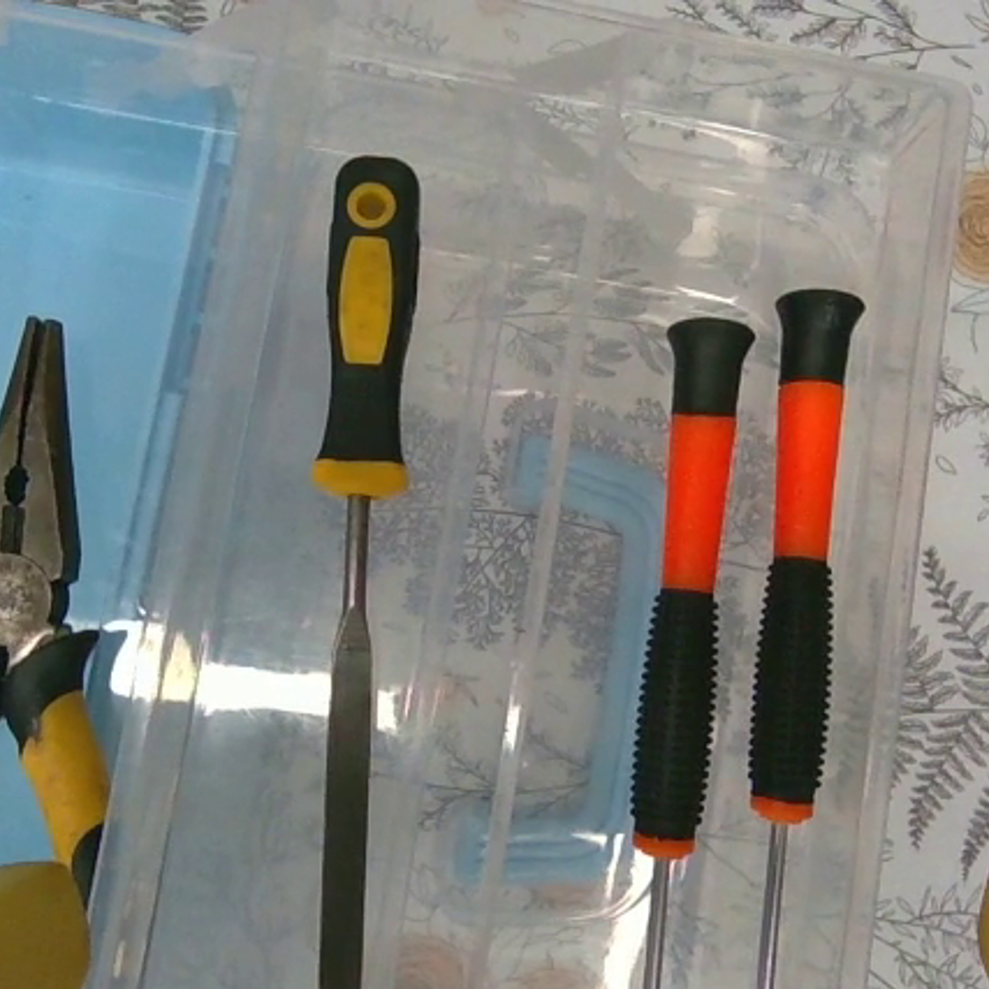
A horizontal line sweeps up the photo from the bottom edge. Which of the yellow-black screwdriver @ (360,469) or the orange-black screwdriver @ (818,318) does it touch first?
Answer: the yellow-black screwdriver
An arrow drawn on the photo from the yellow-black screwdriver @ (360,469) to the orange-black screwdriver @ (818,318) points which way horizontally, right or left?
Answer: right
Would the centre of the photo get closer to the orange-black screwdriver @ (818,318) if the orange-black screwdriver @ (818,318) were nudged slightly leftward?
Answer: yes
